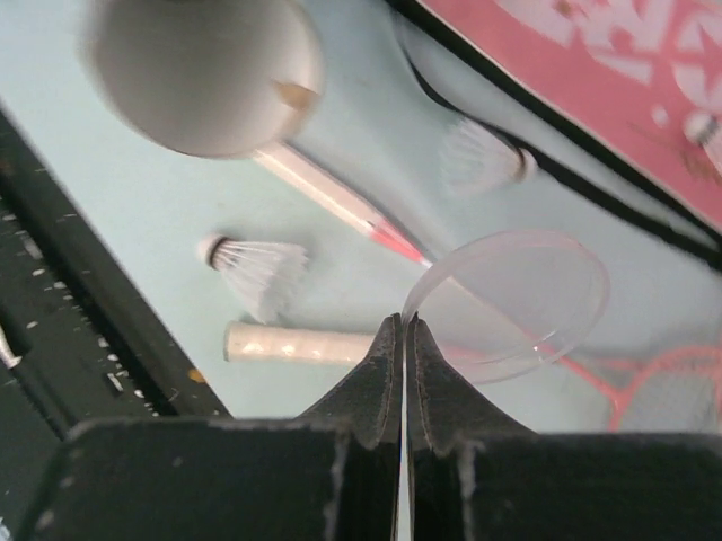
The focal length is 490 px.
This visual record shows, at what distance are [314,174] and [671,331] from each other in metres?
0.35

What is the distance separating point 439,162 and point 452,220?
0.05 meters

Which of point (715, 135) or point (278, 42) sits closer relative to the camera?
point (278, 42)

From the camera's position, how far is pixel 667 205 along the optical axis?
42.8 centimetres

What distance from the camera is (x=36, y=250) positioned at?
38.6 cm

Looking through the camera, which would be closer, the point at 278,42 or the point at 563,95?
the point at 278,42

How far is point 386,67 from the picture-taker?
426 mm

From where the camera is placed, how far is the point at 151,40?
0.15 metres

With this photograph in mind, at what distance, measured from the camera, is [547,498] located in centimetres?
2.9

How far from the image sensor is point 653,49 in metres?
0.43

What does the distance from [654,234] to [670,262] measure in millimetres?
30

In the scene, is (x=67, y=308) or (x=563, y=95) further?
(x=563, y=95)

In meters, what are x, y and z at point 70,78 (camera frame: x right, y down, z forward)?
(-0.227, -0.151, 0.404)

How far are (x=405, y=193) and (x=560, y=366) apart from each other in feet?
0.66

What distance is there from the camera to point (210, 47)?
16.1 centimetres

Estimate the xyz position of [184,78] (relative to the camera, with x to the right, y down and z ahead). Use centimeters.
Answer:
(-5.6, -6.2, 16.2)

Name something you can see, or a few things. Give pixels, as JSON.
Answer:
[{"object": "clear round lid", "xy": [516, 295]}]

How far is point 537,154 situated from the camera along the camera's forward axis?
0.43 m
